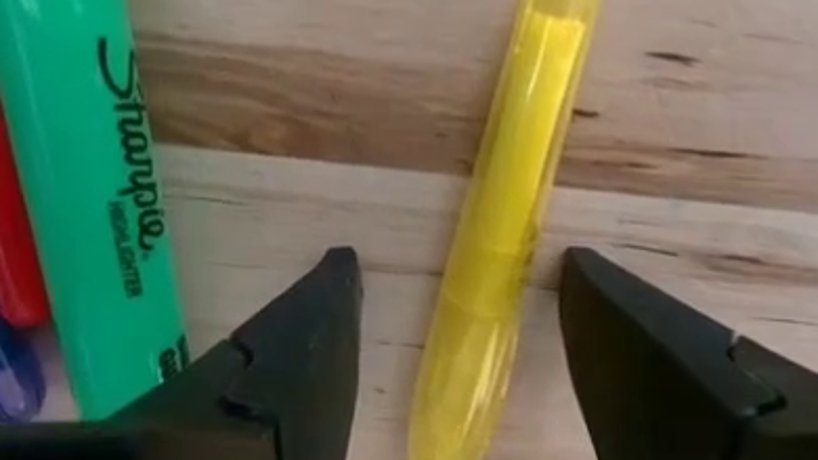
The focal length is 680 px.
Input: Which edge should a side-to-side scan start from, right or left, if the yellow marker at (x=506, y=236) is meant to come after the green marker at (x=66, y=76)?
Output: left
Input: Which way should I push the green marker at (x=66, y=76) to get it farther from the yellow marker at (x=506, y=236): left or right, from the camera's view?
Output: left
